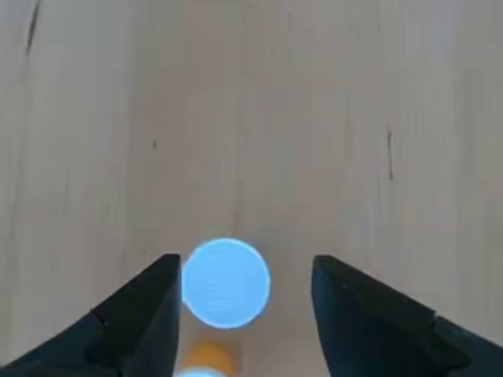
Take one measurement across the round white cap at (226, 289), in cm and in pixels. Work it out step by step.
Actual span ≈ 2.5 cm
Edge pixels: (226, 238), (226, 328)
Apparent span = 328 − 238 = 90 px
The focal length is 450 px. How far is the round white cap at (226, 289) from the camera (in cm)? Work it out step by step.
Depth = focal length × actual span ÷ apparent span = 450 × 2.5 ÷ 90 = 12.5 cm
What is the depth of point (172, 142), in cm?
19.8
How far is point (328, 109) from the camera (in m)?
0.194
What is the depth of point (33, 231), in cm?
19.7
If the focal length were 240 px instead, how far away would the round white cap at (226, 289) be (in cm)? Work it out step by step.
Depth = focal length × actual span ÷ apparent span = 240 × 2.5 ÷ 90 = 6.7 cm
